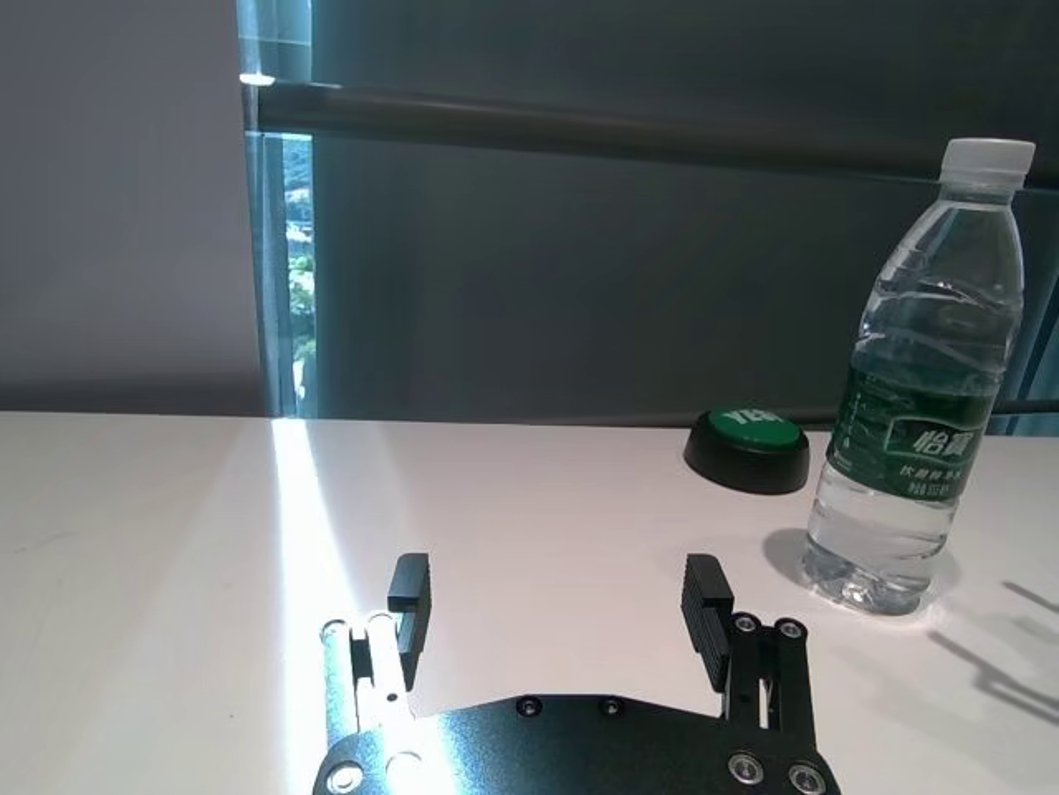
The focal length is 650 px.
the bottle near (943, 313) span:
221 mm
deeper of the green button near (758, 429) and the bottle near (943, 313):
the green button
